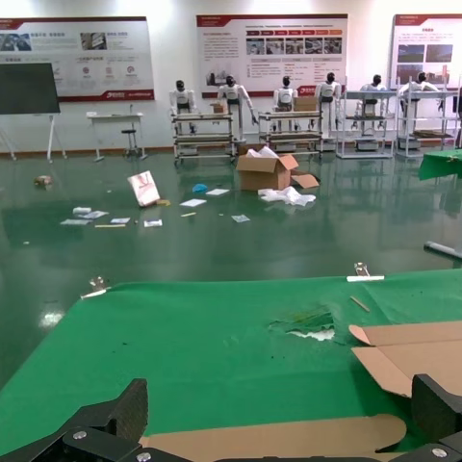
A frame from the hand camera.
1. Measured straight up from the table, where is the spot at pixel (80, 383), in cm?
0.0
